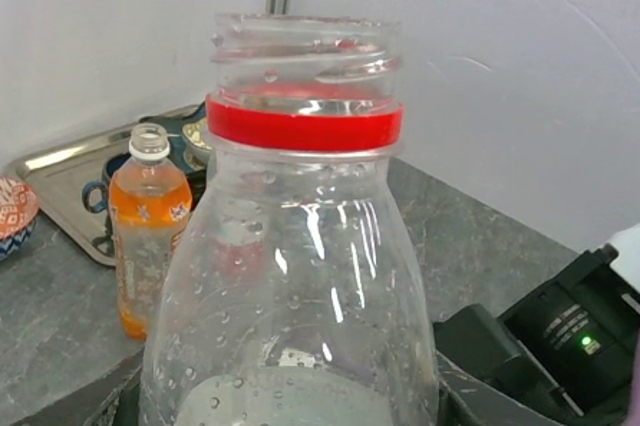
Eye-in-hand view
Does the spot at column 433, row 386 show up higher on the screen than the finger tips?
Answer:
No.
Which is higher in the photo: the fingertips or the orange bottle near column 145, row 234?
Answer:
In the photo, the orange bottle near column 145, row 234 appears higher than the fingertips.
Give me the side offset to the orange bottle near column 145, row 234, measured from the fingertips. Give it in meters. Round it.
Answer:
Best guess: 0.12 meters to the left.
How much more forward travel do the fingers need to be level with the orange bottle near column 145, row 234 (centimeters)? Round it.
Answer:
I'd say 23 centimeters.
